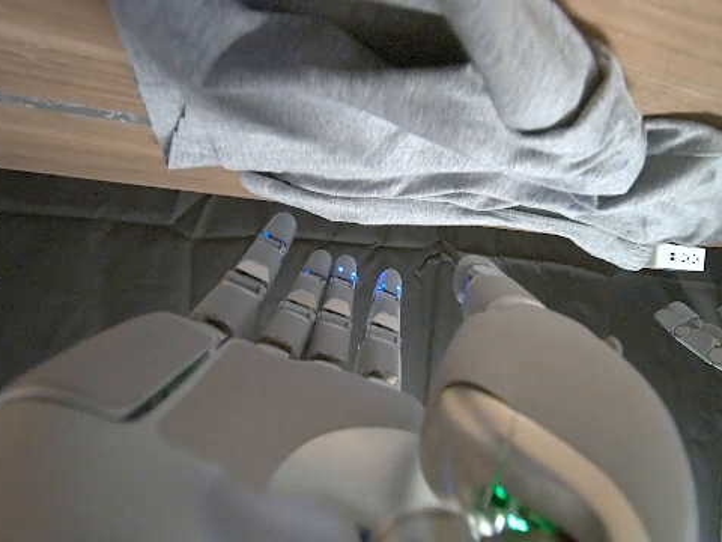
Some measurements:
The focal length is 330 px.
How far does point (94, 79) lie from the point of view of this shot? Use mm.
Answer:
about 181 mm
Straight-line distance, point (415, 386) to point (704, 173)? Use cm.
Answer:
about 44.9 cm
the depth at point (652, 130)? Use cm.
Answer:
about 18.5 cm
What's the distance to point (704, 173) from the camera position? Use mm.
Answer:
about 193 mm
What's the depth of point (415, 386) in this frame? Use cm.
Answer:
about 56.4 cm
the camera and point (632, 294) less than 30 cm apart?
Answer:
no
